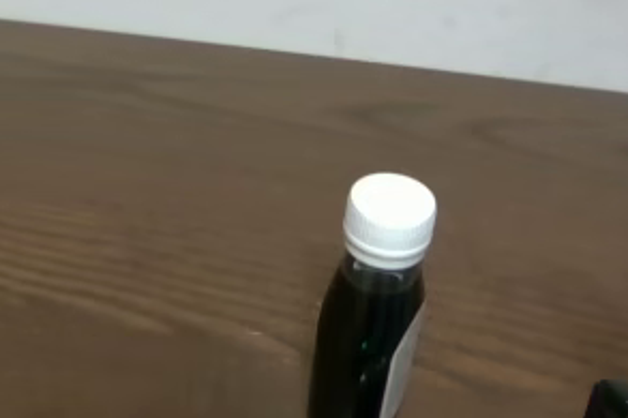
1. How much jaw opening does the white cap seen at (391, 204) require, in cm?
2.8 cm
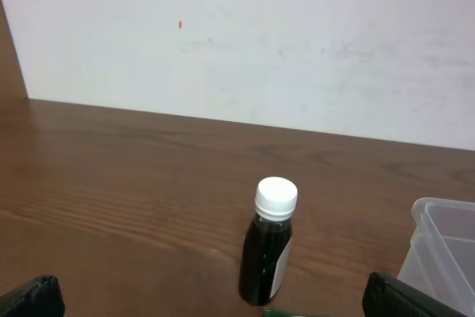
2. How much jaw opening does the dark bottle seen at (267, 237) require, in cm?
3.4 cm
